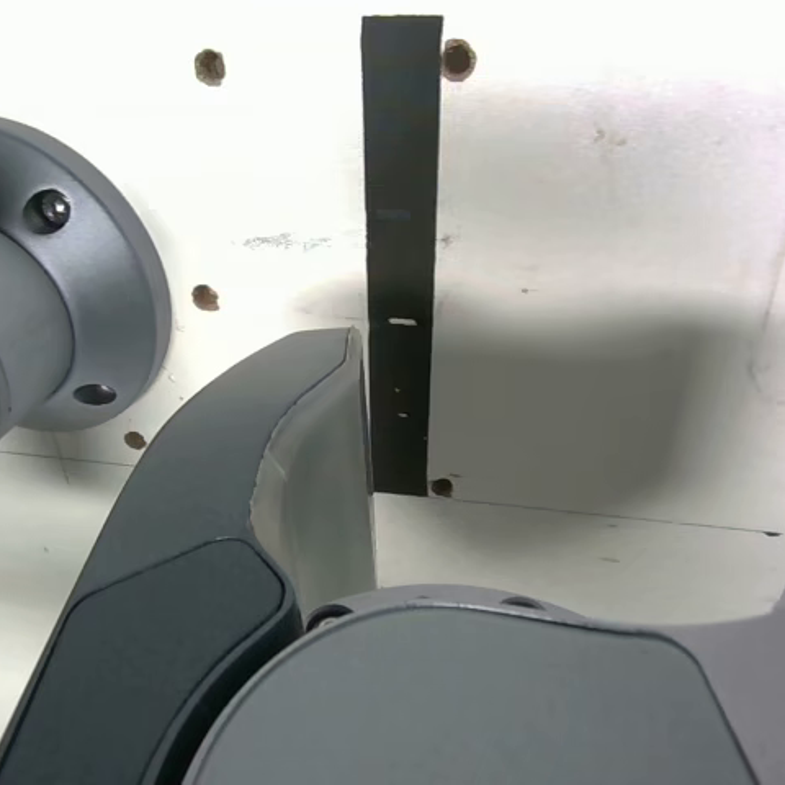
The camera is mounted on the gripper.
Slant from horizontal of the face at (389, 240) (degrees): 0
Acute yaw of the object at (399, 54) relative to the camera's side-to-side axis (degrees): 90
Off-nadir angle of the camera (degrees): 32
